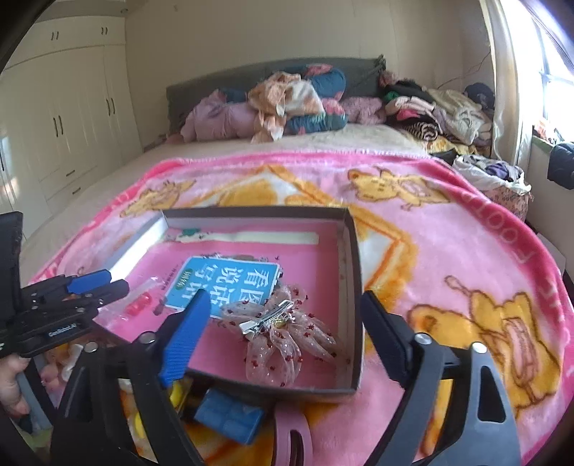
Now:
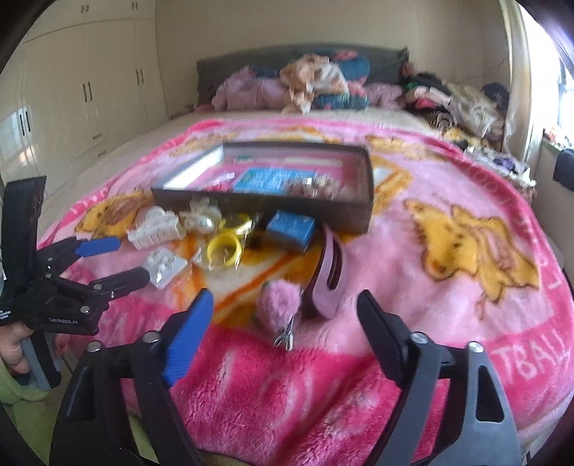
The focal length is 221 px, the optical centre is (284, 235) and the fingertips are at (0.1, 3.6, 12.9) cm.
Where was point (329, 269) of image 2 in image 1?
out of view
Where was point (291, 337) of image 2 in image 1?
out of view
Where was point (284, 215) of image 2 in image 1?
[218, 400]
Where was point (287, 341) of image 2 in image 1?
out of view
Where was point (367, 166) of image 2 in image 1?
[351, 241]
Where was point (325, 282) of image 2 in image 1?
out of view
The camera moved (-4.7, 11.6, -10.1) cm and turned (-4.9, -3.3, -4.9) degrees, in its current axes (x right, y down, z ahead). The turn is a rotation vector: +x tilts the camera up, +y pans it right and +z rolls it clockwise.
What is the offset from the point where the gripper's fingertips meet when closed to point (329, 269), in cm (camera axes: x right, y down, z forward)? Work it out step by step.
In image 1: out of view, so can't triangulate
Depth by eye ~ 17.8 cm
Right of the camera = (x - centre x) * depth / focal length = (329 - 284) * 17.8 / 221 = 3.6 cm
Down from the camera = (y - centre y) * depth / focal length = (269 - 235) * 17.8 / 221 = 2.7 cm
Offset = (right, down, depth) - fingertips = (3.6, 2.7, 17.8) - (0.1, 3.6, 12.9) = (3.5, -0.9, 4.9) cm
Between the fingers? no
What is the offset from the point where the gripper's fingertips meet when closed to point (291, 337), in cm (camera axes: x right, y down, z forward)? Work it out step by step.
In image 1: out of view, so can't triangulate
Depth by eye ~ 14.6 cm
Right of the camera ~ 0.5 cm
Down from the camera ~ 7.3 cm
Offset = (right, down, depth) - fingertips = (0.5, 7.3, 14.6) - (0.1, 3.6, 12.9) = (0.4, 3.7, 1.7) cm
Between the fingers? no
